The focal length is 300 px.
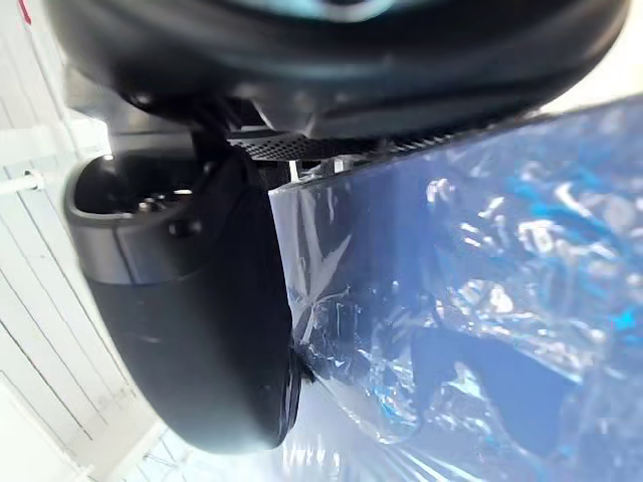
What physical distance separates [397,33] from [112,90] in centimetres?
4.5

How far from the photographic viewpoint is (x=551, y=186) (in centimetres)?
4.5

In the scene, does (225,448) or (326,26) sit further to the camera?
(225,448)

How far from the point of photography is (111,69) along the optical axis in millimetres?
45

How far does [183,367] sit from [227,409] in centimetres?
1.5

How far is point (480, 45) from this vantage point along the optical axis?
4.6 centimetres

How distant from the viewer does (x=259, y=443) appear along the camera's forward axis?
0.237 feet

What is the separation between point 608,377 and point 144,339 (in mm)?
74

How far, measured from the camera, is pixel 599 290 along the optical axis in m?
0.04

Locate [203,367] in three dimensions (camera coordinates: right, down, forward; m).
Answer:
(-0.023, 0.023, 0.057)

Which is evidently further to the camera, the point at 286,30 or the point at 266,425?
the point at 266,425

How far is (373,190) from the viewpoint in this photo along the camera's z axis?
0.07 metres

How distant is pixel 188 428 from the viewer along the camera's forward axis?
6.4 cm

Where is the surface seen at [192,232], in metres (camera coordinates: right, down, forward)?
(-0.021, -0.002, 0.046)

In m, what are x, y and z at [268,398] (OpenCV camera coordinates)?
(-0.014, 0.035, 0.068)

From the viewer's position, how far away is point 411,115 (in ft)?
0.19

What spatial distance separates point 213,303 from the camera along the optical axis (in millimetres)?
52

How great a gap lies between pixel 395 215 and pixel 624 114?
38 mm
